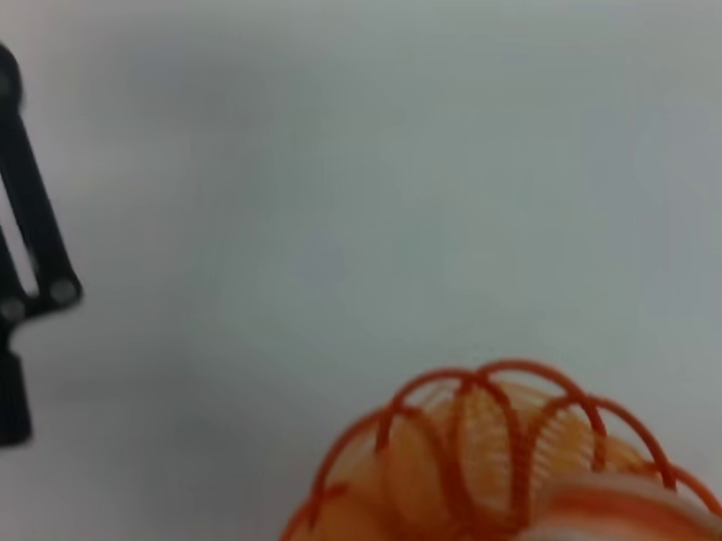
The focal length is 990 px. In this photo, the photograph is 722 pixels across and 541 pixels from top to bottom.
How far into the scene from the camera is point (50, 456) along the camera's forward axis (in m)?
0.32

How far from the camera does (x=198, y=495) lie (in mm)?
321

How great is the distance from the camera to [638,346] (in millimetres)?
358

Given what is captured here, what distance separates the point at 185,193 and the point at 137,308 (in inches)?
1.99

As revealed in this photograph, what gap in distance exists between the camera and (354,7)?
43.0cm

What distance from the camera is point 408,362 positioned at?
1.138 feet

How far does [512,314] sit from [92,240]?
15.4 centimetres

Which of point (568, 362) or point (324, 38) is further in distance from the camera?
point (324, 38)

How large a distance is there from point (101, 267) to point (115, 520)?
92 mm

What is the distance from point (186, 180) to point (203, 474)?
0.380ft

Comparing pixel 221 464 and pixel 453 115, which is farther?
pixel 453 115

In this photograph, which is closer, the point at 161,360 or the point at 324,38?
the point at 161,360

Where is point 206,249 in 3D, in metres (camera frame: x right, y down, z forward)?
(-0.056, -0.008, 0.366)

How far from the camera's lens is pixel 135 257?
14.26 inches

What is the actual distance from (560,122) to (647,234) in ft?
0.20

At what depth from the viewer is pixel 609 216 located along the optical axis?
1.265 feet

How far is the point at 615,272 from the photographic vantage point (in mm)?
373

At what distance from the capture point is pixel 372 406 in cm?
33.7

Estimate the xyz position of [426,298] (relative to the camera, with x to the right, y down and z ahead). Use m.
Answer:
(0.024, 0.010, 0.362)

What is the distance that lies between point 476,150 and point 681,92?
0.318 ft

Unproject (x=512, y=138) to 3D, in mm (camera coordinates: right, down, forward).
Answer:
(61, -53, 401)
